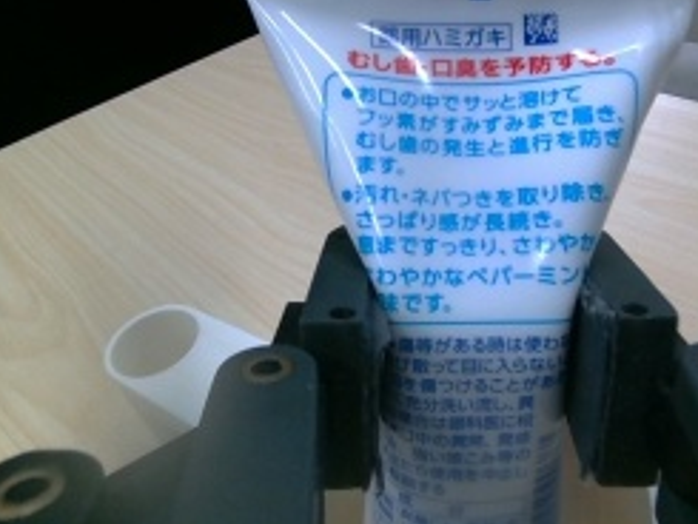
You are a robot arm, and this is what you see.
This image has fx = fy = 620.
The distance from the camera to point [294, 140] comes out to 16.0 in.
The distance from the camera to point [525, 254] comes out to 3.2 in.
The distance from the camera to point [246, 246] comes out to 12.9 in.
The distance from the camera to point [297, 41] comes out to 3.2 in.
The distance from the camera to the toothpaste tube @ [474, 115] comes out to 3.1 in.
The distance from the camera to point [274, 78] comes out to 19.3 in.
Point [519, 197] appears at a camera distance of 3.1 in.
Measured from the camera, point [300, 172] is 14.7 in away.
